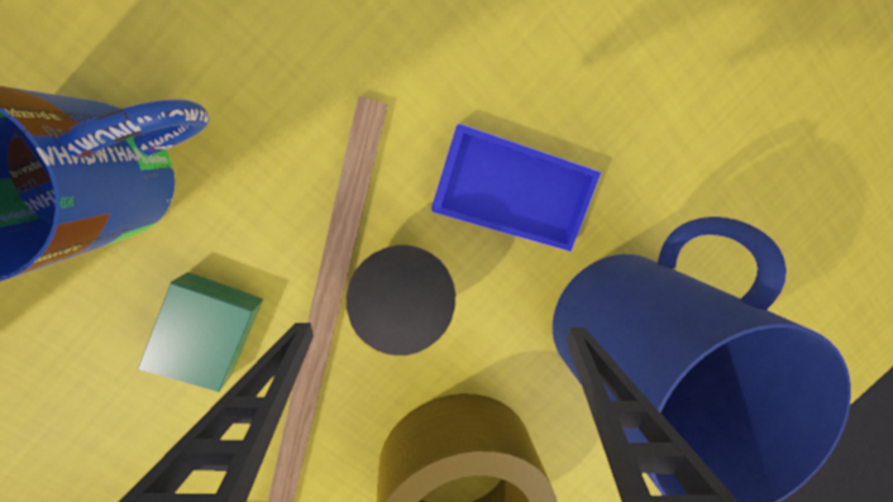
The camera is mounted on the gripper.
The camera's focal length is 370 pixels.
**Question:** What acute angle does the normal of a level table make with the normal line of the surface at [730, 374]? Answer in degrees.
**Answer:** 90

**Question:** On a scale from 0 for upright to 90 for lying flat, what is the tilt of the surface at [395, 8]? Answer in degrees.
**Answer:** 90

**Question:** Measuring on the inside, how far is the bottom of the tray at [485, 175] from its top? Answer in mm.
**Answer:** 8

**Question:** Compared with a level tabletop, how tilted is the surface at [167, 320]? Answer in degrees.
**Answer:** 0

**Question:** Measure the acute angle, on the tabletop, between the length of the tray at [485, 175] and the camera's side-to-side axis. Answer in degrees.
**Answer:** 17

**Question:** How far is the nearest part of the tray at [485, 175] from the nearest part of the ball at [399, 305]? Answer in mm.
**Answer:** 21

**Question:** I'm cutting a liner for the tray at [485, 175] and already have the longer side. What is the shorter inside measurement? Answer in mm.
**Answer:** 42

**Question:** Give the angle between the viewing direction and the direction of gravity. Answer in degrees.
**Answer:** 17

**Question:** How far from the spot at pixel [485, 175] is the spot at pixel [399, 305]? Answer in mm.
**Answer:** 90

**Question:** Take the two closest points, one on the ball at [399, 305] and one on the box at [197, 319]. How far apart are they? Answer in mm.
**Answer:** 51

